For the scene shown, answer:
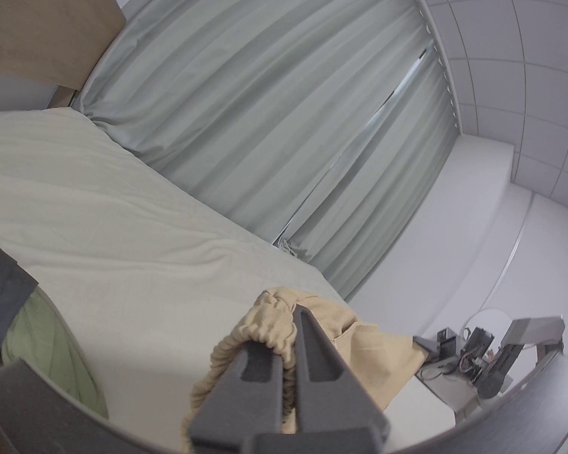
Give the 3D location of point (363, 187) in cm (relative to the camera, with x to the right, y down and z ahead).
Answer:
(62.8, -30.2, 144.3)

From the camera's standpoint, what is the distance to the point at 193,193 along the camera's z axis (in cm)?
99.6

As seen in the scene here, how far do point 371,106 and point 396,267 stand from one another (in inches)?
66.32

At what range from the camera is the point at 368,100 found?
3.781 ft

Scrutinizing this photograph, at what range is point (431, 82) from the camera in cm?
129.3

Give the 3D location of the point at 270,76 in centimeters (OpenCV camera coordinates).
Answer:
(-7.4, -81.1, 86.2)

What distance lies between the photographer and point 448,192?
185.6cm

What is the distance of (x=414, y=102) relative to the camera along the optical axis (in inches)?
50.84

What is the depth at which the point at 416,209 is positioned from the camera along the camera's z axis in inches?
78.76

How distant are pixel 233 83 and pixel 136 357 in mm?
1074

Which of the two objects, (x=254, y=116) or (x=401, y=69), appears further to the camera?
(x=401, y=69)

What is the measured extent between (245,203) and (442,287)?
216.6cm

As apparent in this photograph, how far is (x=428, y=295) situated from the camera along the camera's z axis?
174.3cm

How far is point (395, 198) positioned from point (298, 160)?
3.683 feet

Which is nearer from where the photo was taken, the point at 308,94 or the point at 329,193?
the point at 308,94

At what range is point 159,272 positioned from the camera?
1.193 feet

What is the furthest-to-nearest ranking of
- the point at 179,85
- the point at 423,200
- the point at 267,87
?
the point at 423,200 > the point at 267,87 > the point at 179,85

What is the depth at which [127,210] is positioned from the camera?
428mm

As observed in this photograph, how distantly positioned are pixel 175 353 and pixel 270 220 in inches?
42.27

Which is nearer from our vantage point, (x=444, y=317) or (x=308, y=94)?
(x=308, y=94)

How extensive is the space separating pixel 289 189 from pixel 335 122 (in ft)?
1.759

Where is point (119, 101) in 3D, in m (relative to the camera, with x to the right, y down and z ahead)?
(-0.764, -0.553, 0.604)

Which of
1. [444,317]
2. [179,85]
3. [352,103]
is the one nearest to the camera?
[179,85]
